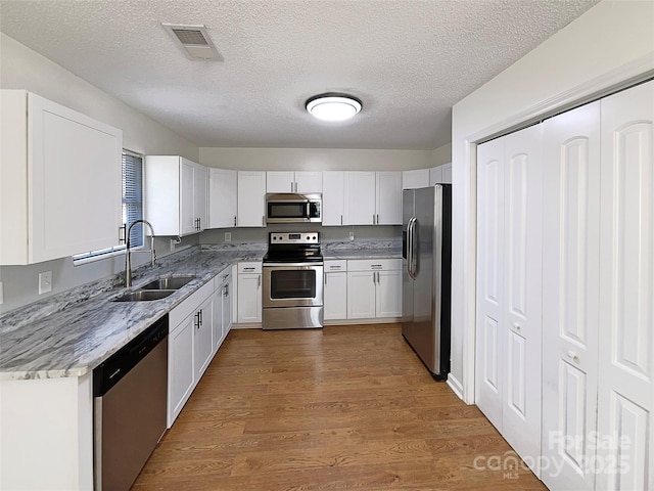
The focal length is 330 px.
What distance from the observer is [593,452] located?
1.52 metres

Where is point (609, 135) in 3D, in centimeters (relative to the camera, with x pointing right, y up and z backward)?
(121, 47, -141)

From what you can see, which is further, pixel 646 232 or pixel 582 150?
pixel 582 150

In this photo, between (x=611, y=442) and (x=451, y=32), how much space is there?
2.05 metres

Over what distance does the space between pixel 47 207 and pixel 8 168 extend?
20cm

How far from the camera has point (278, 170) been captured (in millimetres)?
4855

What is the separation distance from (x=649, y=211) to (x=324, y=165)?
3982mm

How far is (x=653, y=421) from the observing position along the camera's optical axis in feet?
4.11

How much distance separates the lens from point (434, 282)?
118 inches

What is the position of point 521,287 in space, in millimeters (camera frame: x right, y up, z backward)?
(1192, -260, -2018)

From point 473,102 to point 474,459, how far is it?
7.98 ft

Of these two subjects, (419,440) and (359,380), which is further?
(359,380)

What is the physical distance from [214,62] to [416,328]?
2.94 metres

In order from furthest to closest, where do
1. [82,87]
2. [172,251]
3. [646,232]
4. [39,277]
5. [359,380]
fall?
[172,251]
[359,380]
[82,87]
[39,277]
[646,232]

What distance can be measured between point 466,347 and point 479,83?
1969 mm

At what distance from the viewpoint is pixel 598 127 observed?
1.46 metres

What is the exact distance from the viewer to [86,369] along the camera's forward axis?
1314 mm

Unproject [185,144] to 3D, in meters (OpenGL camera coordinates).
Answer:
(-1.83, 1.30, -4.25)

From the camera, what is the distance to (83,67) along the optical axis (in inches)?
82.1

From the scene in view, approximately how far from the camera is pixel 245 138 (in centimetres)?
413

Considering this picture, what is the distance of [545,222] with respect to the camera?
1.80 metres

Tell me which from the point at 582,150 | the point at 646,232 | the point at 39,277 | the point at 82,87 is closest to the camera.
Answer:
the point at 646,232

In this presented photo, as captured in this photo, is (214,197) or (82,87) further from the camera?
(214,197)
